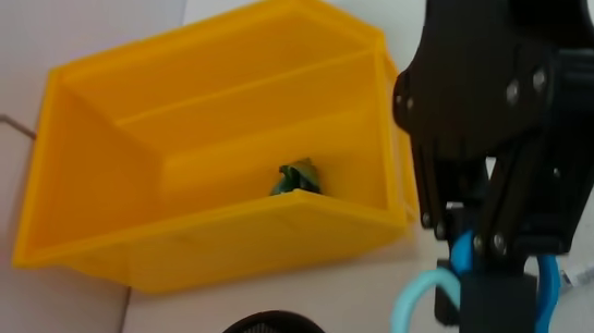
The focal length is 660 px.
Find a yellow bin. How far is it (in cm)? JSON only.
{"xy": [168, 132], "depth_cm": 49.6}
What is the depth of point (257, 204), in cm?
33.4
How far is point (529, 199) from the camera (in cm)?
18.5
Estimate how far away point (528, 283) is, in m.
0.202
